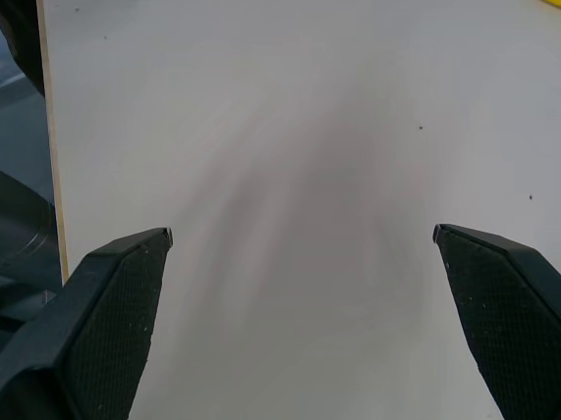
Of the surface at (x=240, y=300) and the surface at (x=272, y=197), the one farther from the camera is the surface at (x=272, y=197).
Looking through the camera, the surface at (x=76, y=152) is about 23.1 cm away.
The distance separating the surface at (x=76, y=152) and the surface at (x=241, y=293) is roughly 13.7 cm.
Comparing the surface at (x=137, y=354) and the surface at (x=250, y=221), the more distant object is the surface at (x=250, y=221).
The z-distance from the camera to the surface at (x=241, y=293) is 17.7 cm.
The image puts the surface at (x=88, y=222) at a depth of 20.0 cm.
The segment joining the surface at (x=88, y=222) and the surface at (x=240, y=300) has a length of 9.1 cm.
In the real scene, the surface at (x=250, y=221) and the surface at (x=137, y=354) are separated by 12.6 cm, point to point.
